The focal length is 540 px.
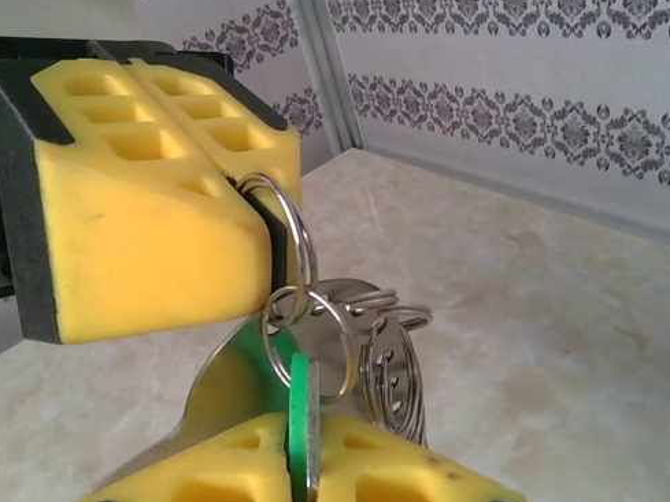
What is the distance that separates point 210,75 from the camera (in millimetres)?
121

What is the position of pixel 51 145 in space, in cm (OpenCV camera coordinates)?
(-4.3, -1.6, 7.8)

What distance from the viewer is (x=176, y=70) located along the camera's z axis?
118mm

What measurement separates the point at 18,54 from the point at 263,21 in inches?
27.31

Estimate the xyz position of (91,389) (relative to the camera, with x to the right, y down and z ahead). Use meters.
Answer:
(-0.251, 0.142, 0.540)

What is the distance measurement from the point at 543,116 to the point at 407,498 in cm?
57.1

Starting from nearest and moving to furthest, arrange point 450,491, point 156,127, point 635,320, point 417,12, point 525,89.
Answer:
1. point 450,491
2. point 156,127
3. point 635,320
4. point 525,89
5. point 417,12

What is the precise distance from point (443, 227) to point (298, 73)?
1.182ft

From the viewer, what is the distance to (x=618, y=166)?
0.535 m

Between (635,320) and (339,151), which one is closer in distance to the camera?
(635,320)

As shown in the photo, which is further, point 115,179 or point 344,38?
point 344,38

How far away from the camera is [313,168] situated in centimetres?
87.5

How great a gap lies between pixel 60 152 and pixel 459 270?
1.617 feet

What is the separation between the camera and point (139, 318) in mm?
84

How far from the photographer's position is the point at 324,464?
0.241 feet

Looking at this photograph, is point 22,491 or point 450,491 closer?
point 450,491

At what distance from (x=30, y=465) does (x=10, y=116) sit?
49.9 centimetres

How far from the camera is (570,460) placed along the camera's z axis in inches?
14.14

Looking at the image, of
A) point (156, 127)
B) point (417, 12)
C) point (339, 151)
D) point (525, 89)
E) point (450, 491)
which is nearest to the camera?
point (450, 491)

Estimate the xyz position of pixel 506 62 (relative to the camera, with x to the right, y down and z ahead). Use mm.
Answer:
(180, -200, 575)

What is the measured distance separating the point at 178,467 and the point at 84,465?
0.463 m

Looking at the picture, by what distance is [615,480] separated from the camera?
1.123 ft

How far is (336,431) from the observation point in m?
0.084
